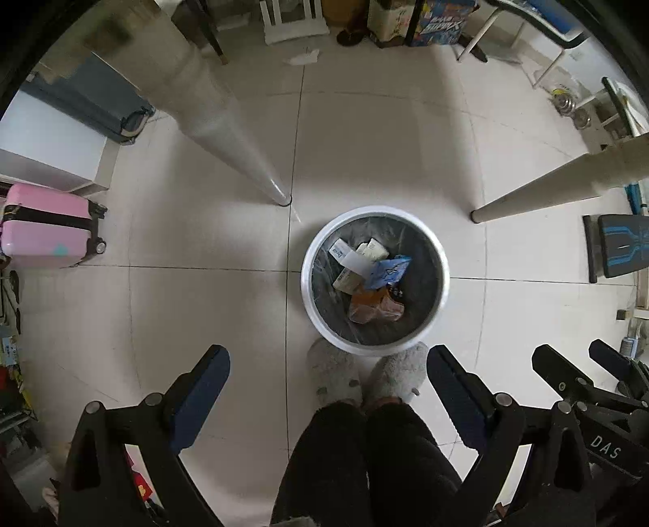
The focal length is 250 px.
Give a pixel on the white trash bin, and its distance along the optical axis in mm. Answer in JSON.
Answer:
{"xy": [442, 260], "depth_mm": 386}

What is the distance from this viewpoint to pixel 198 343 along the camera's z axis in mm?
669

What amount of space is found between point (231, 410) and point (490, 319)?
863mm

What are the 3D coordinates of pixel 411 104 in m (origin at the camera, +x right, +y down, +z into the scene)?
(0.277, -0.557, 0.638)

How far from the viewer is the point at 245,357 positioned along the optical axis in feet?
2.190

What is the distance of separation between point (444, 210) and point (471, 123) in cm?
37.2

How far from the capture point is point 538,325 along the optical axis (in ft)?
2.093

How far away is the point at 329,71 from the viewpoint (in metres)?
0.647

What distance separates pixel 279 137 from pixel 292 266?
1.289 ft

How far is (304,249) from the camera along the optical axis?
0.659 metres

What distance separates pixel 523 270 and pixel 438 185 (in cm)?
41.0

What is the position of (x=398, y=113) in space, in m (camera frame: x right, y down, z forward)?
(0.227, -0.508, 0.641)

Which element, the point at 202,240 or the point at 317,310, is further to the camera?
the point at 202,240

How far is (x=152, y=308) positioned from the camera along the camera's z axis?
26.47 inches

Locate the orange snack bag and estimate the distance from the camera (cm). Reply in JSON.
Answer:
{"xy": [375, 306], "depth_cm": 50.0}

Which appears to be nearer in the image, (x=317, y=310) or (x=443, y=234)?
(x=317, y=310)

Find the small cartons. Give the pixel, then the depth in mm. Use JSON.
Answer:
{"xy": [371, 251], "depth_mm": 564}

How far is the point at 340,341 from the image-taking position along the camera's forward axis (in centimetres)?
41.4

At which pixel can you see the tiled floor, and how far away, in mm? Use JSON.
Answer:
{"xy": [203, 308], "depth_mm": 667}

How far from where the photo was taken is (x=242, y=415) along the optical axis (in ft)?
2.203

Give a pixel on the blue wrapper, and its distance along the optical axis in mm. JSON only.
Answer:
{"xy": [388, 273], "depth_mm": 510}

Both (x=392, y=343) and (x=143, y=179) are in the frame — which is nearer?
(x=392, y=343)
